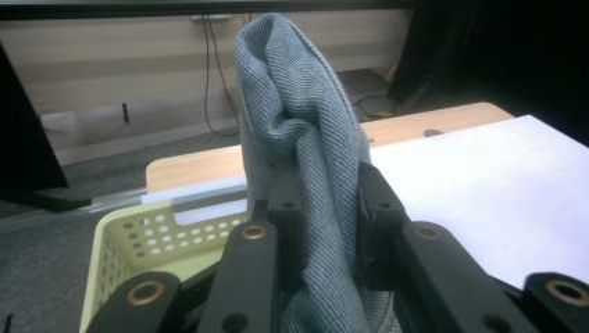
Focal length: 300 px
| Euclidean the cloth at (299, 139)–pixel (364, 204) | 2.7 centimeters |
| far object pixel (317, 167) vs pixel (70, 142) | Pixel (70, 142) |
| the cloth at (299, 139) vs pixel (546, 85) closest | The cloth at (299, 139) |
